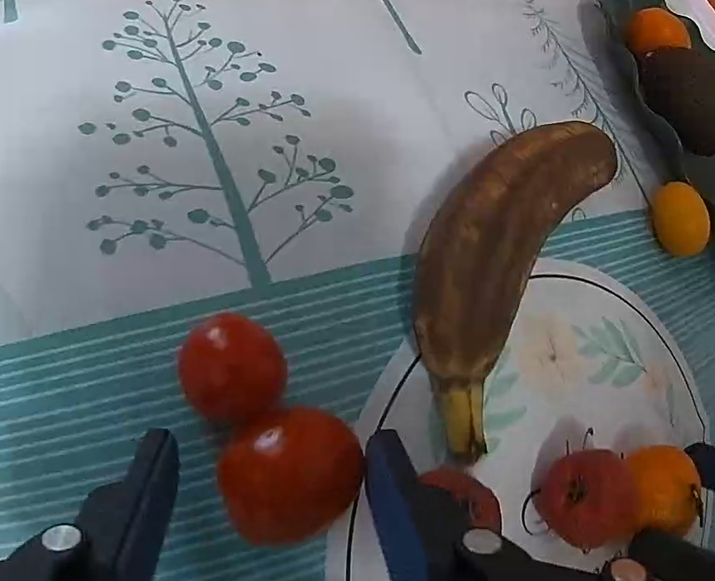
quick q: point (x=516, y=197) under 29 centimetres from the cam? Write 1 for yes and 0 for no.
1

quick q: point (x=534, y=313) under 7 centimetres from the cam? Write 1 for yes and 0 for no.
0

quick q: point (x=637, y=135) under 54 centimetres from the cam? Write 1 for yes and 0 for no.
1

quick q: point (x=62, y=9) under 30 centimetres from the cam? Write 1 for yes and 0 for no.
1

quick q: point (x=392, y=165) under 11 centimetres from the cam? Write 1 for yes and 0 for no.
0

